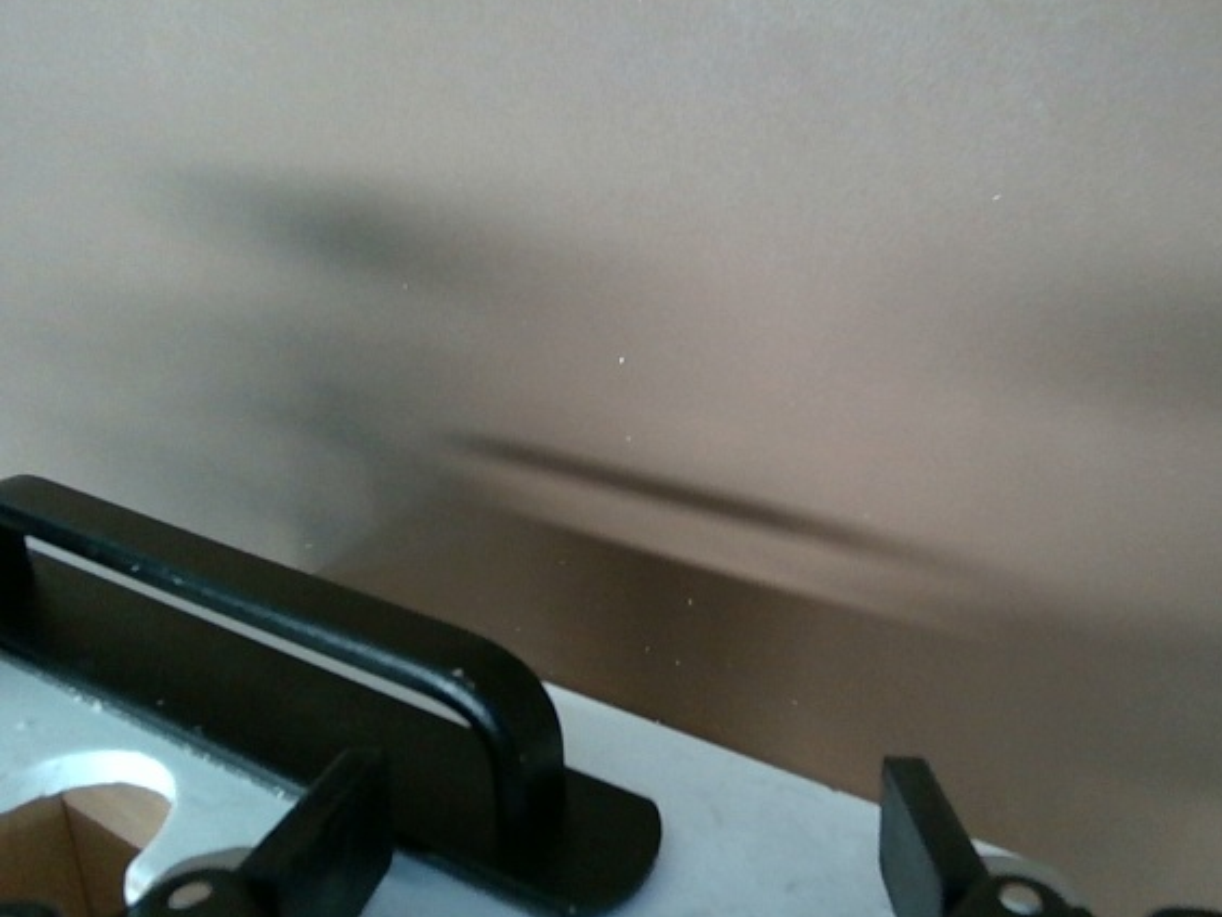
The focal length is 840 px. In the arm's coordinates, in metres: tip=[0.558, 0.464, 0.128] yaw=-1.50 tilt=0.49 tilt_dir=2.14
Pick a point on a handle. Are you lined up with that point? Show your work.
Handle: at (473, 677)
Spot straight below the gripper: (643, 774)
Offset right in the picture ≈ -0.021 m
Offset up in the picture ≈ 0.030 m
Picture right, in the arm's axes = (cos(yaw), sin(yaw)) = (cos(-1.50), sin(-1.50)) = (0.071, -0.997)
Picture up, in the arm's axes = (-sin(yaw), cos(yaw)) = (0.997, 0.071)
Move = offset right × picture right + offset up × picture up = -0.021 × (0.071, -0.997) + 0.030 × (0.997, 0.071) = (0.028, 0.023) m
Goal = tip + move = (0.558, 0.464) + (0.028, 0.023) = (0.586, 0.487) m
Distance to move = √(0.028² + 0.023²) = 0.036 m
Lined up (within 0.02 m)? 0.036 ≥ 0.02, so no
